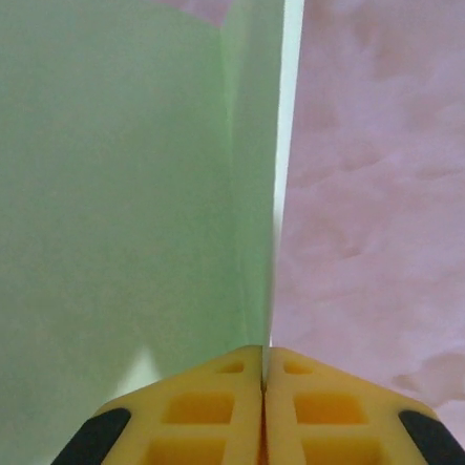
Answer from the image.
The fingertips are 12.4 cm off the table.
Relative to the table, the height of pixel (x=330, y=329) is 0.0 cm.
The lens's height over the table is 21.8 cm.
